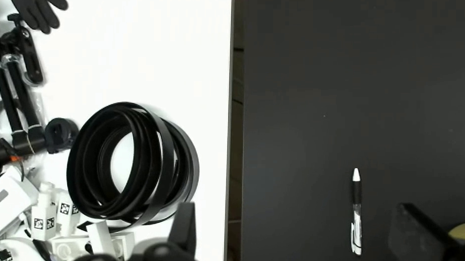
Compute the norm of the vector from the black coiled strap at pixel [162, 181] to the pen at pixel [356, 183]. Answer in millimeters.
302 mm
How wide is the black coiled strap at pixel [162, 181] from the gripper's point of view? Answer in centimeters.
24.3 cm
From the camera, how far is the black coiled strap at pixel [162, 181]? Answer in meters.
0.592 m
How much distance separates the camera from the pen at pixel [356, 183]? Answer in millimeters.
545 mm
